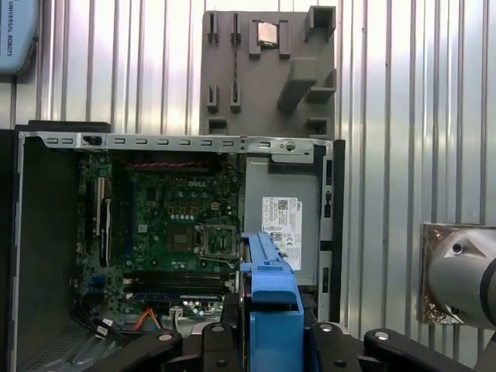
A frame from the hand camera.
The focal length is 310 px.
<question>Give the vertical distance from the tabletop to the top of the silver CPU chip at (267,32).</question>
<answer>1.9 cm</answer>
